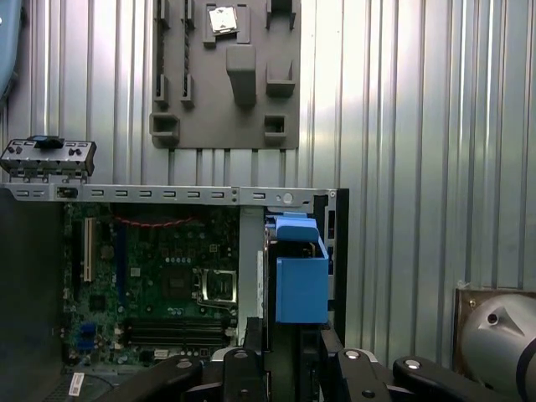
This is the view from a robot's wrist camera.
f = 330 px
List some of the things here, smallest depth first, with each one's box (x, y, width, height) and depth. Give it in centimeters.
- blue plastic object: [275, 214, 53, 110], 12.5 cm
- blue plastic latch: [276, 213, 43, 29], 12.7 cm
- metal bracket: [0, 177, 337, 36], 29.9 cm
- silver cylindrical device: [461, 295, 75, 106], 42.8 cm
- blue plastic object: [80, 322, 16, 12], 44.9 cm
- blue plastic object: [76, 340, 19, 11], 45.2 cm
- blue plastic object: [115, 224, 12, 81], 45.2 cm
- silver CPU chip: [209, 7, 29, 27], 45.3 cm
- green motherboard: [60, 204, 179, 162], 45.5 cm

